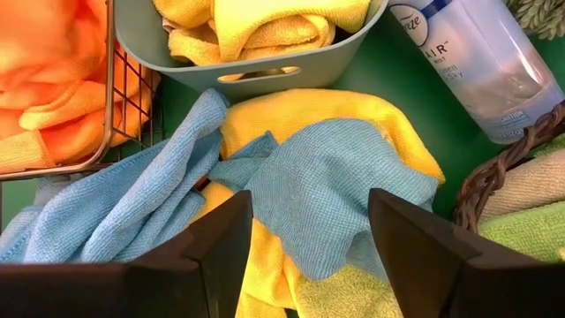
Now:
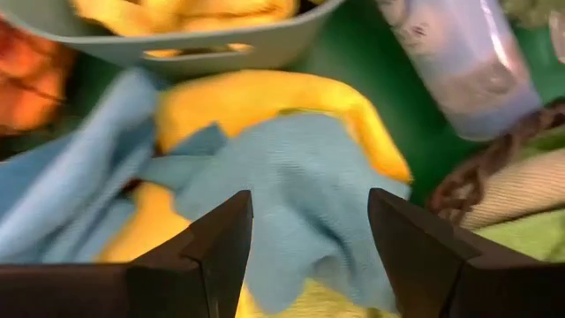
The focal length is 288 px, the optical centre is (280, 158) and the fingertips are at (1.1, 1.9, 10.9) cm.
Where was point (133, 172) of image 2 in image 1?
[206, 171]
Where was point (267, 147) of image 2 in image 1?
[312, 143]
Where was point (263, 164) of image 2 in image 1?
[310, 156]
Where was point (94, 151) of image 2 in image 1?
[178, 153]
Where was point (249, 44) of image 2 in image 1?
[296, 67]
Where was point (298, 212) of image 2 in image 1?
[340, 197]
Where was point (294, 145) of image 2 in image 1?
[336, 143]
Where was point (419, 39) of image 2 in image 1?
[443, 55]
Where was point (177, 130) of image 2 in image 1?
[238, 139]
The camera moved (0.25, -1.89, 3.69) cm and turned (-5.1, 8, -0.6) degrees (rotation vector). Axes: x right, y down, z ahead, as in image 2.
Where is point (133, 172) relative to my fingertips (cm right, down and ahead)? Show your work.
Match in image 1: (206, 171)
Lens distortion: small
With the camera's turn undone = (206, 171) rotated by (5.1, -8, 0.6) degrees = (161, 144)
Disparity in x = 161 − 133 = 28 px
Pixels from centre = 161 − 280 = -119 px
Depth = (focal length × move right − pixels from centre × move ahead) ÷ disparity = (288 × 0.25 − (-119) × 3.69) ÷ 28 = (72 − (-439.11)) ÷ 28 = 511.11 ÷ 28 = 18.3 cm
Right of the camera = (x − centre x) × depth ÷ focal length = (133 − 280) × 18.3 ÷ 288 = -9.3 cm
Down from the camera = (y − centre y) × depth ÷ focal length = (172 − 158) × 18.3 ÷ 288 = 0.9 cm
From the fingertips = (right, down, depth) − fingertips = (-9.3, 0.9, 18.3) − (1.1, 1.9, 10.9) = (-10.4, -1.0, 7.4) cm
Between the fingers? no
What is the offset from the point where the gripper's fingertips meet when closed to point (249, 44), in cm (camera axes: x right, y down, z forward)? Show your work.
Match in image 1: (296, 67)
Lens distortion: small
With the camera's turn undone = (296, 67) rotated by (5.1, -8, 0.6) degrees = (257, 38)
Disparity in x = 257 − 249 = 8 px, too small to triangulate
Estimated depth ≈ 15.5 cm
Right of the camera = (x − centre x) × depth ÷ focal length = (249 − 280) × 15.5 ÷ 288 = -1.7 cm
Down from the camera = (y − centre y) × depth ÷ focal length = (44 − 158) × 15.5 ÷ 288 = -6.1 cm
From the fingertips = (right, down, depth) − fingertips = (-1.7, -6.1, 15.5) − (1.1, 1.9, 10.9) = (-2.8, -8.0, 4.6) cm
Between the fingers? no
